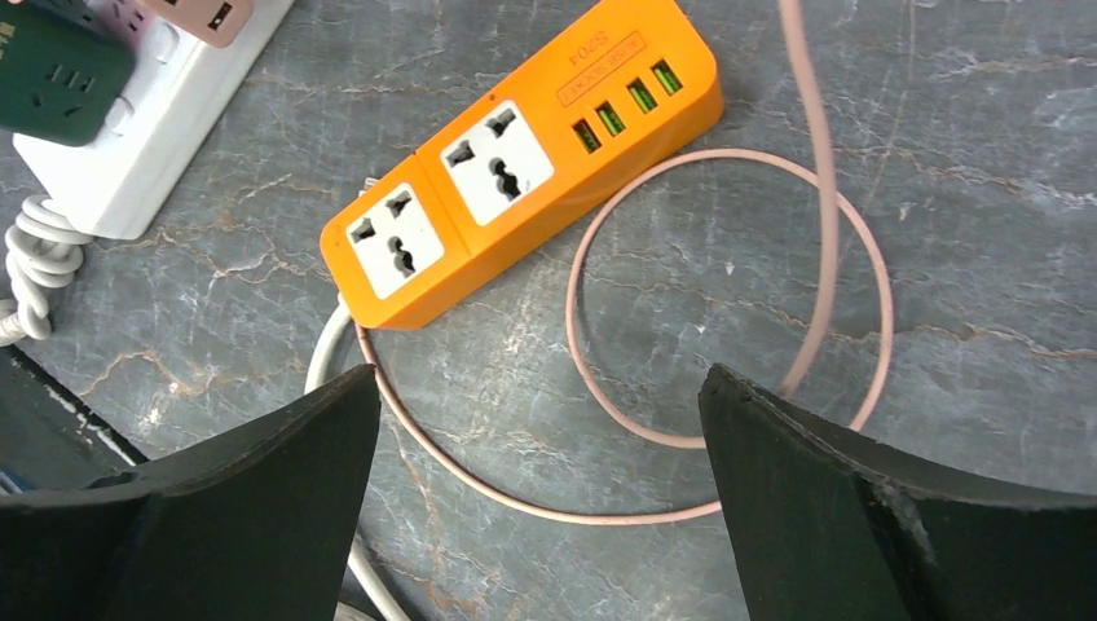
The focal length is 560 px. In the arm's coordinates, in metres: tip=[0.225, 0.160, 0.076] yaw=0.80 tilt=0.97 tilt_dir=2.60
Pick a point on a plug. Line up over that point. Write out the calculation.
Plug: at (66, 64)
Going straight down, the gripper lands at: (601, 364)
Gap right in the image ≈ -0.222 m
Gap up in the image ≈ 0.129 m
Image right, in the arm's axes = (cos(yaw), sin(yaw)) = (cos(0.80), sin(0.80)) = (0.697, 0.717)
Image up, in the arm's axes = (-sin(yaw), cos(yaw)) = (-0.717, 0.697)
Move = gap right × image right + gap up × image up = -0.222 × (0.697, 0.717) + 0.129 × (-0.717, 0.697) = (-0.247, -0.069) m
Goal = tip + move = (0.225, 0.160) + (-0.247, -0.069) = (-0.022, 0.091) m
Distance to move = √((-0.247)² + (-0.069)²) = 0.256 m
Lined up before the move (within 0.02 m)? 0.256 ≥ 0.02, so no
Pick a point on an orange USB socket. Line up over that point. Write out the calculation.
Orange USB socket: at (611, 97)
Going straight down, the gripper lands at: (601, 364)
Gap right in the image ≈ 0.012 m
Gap up in the image ≈ 0.090 m
Image right, in the arm's axes = (cos(yaw), sin(yaw)) = (cos(0.80), sin(0.80)) = (0.697, 0.717)
Image up, in the arm's axes = (-sin(yaw), cos(yaw)) = (-0.717, 0.697)
Move = gap right × image right + gap up × image up = 0.012 × (0.697, 0.717) + 0.090 × (-0.717, 0.697) = (-0.056, 0.071) m
Goal = tip + move = (0.225, 0.160) + (-0.056, 0.071) = (0.169, 0.231) m
Distance to move = √((-0.056)² + 0.071²) = 0.090 m
Lined up before the move (within 0.02 m)? 0.090 ≥ 0.02, so no
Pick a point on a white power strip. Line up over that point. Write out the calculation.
White power strip: at (108, 180)
Going straight down, the gripper lands at: (601, 364)
Gap right in the image ≈ -0.238 m
Gap up in the image ≈ 0.087 m
Image right, in the arm's axes = (cos(yaw), sin(yaw)) = (cos(0.80), sin(0.80)) = (0.697, 0.717)
Image up, in the arm's axes = (-sin(yaw), cos(yaw)) = (-0.717, 0.697)
Move = gap right × image right + gap up × image up = -0.238 × (0.697, 0.717) + 0.087 × (-0.717, 0.697) = (-0.228, -0.110) m
Goal = tip + move = (0.225, 0.160) + (-0.228, -0.110) = (-0.003, 0.050) m
Distance to move = √((-0.228)² + (-0.110)²) = 0.253 m
Lined up before the move (within 0.02 m)? 0.253 ≥ 0.02, so no
